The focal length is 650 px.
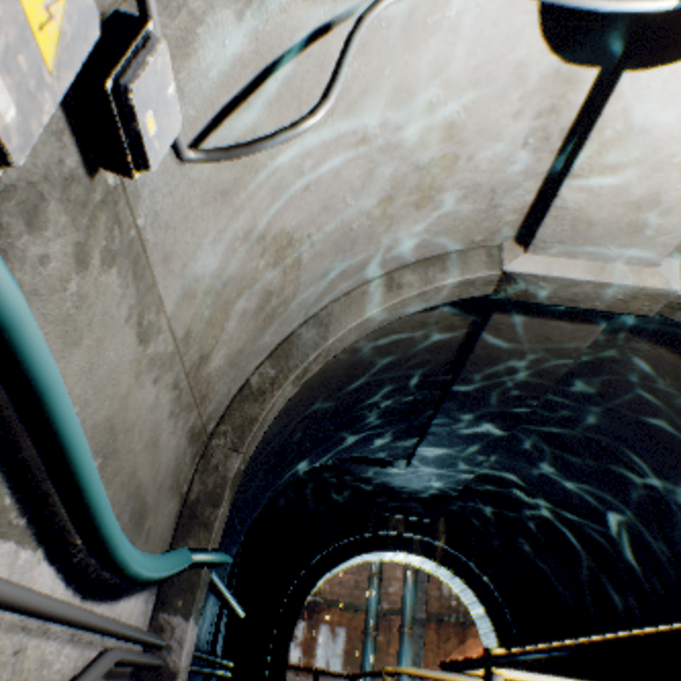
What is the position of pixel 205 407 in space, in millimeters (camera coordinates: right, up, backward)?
(-718, -364, -3372)

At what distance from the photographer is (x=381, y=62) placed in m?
2.73

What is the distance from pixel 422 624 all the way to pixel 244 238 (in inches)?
908

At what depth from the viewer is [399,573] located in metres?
24.3

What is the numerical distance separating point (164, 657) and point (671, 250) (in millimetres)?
3708

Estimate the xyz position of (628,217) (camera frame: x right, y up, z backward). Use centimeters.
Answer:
(162, 67, -398)

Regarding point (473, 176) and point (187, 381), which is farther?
point (473, 176)

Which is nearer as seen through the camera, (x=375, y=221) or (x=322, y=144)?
(x=322, y=144)

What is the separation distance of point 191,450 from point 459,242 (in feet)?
7.07

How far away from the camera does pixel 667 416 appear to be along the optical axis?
18.5ft

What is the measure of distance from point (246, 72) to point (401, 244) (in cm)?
203

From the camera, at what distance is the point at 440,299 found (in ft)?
14.5

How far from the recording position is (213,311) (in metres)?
2.91

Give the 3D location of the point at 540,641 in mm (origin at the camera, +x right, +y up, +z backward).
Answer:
(2962, -4520, -9739)

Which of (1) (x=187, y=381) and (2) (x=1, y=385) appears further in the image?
(1) (x=187, y=381)

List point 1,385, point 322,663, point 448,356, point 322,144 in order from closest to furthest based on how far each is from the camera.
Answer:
point 1,385 → point 322,144 → point 448,356 → point 322,663

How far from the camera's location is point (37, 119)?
1.13 meters

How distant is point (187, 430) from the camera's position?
317cm

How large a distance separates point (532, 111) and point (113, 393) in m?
2.51

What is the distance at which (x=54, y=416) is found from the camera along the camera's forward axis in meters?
1.41

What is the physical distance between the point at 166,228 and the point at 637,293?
328 centimetres

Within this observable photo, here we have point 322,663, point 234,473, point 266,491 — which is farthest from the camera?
point 322,663

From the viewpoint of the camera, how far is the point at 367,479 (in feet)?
29.3
